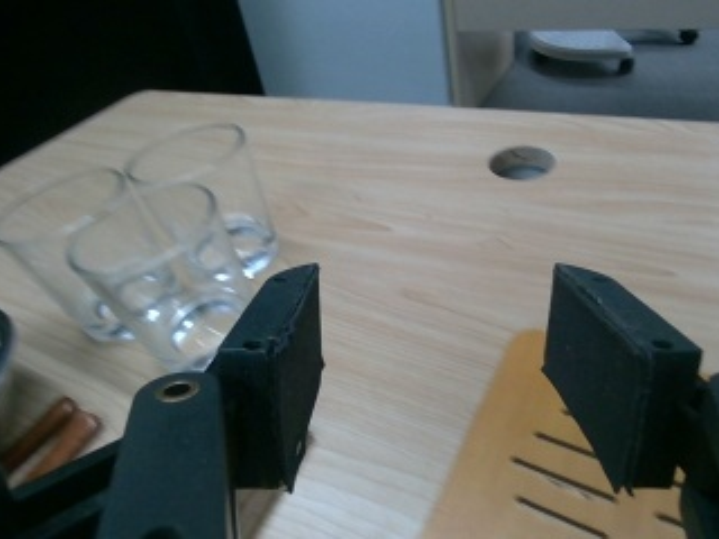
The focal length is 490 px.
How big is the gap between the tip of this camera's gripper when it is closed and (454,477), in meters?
0.125

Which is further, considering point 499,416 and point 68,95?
point 68,95

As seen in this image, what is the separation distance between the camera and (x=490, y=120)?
16.90 inches

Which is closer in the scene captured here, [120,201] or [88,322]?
[120,201]

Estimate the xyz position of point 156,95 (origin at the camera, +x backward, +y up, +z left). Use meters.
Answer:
(-0.657, 0.228, 0.265)

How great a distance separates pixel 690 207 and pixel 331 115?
339 mm

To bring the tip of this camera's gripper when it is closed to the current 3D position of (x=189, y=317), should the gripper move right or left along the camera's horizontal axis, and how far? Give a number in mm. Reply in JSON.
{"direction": "left", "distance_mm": 101}

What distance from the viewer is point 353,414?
9.40 inches

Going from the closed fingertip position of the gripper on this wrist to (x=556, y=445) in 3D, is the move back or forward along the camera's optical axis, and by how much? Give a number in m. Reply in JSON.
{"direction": "forward", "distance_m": 0.091}

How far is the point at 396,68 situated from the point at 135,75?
0.819 metres

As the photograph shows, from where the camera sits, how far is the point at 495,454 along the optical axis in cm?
20.6

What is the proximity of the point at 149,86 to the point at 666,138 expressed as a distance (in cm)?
160.3

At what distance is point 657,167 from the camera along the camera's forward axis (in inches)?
13.02

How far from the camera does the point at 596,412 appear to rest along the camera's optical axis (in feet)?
0.261

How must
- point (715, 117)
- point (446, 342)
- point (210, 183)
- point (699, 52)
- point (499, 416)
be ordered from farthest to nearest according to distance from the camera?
point (699, 52), point (715, 117), point (210, 183), point (446, 342), point (499, 416)

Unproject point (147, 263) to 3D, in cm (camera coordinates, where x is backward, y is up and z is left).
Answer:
(-22.4, 0.3, 9.4)

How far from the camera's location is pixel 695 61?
1634 mm

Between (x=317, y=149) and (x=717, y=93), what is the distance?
161.4 centimetres

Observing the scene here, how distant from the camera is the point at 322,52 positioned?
5.512 feet

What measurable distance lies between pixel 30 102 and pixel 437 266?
1.435m

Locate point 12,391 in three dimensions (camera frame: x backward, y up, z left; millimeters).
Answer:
(-301, -72, 204)

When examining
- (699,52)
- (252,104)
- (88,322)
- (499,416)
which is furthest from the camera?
(699,52)

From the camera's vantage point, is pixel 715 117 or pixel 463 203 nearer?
pixel 463 203

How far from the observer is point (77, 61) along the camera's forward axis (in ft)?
4.620

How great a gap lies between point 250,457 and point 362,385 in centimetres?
18.3

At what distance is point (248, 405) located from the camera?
0.227 ft

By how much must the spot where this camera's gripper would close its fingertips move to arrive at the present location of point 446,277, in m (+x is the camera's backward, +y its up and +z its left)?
(-0.183, 0.002, -0.036)
